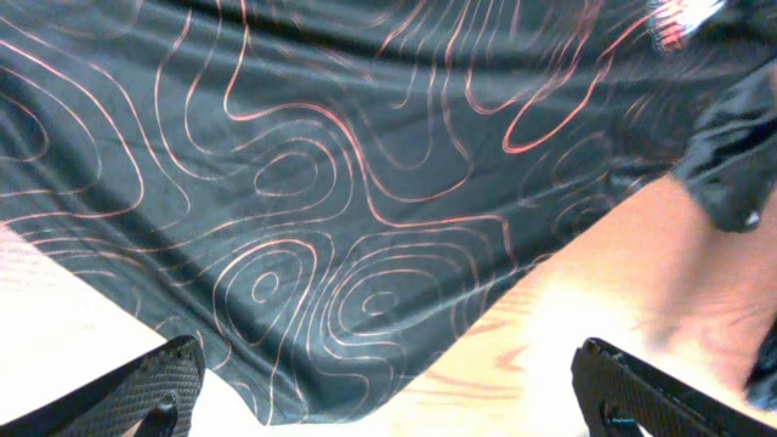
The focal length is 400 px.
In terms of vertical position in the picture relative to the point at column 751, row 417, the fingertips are further up.
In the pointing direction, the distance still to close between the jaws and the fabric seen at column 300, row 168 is 194 millimetres.
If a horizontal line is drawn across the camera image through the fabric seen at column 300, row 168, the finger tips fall below it.
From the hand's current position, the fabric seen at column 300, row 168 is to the left.
